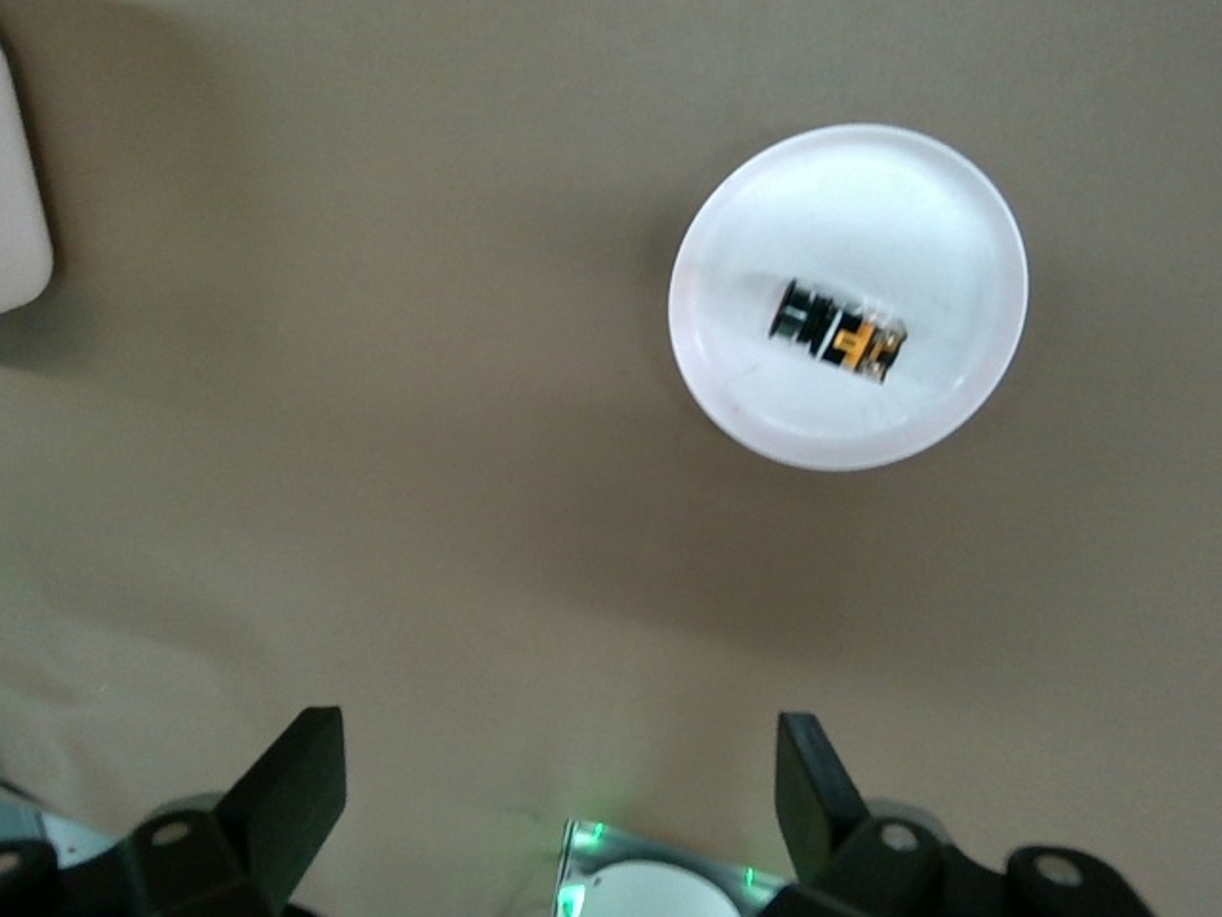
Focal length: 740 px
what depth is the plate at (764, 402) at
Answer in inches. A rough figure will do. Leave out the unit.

17

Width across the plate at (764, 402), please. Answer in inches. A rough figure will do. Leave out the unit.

7

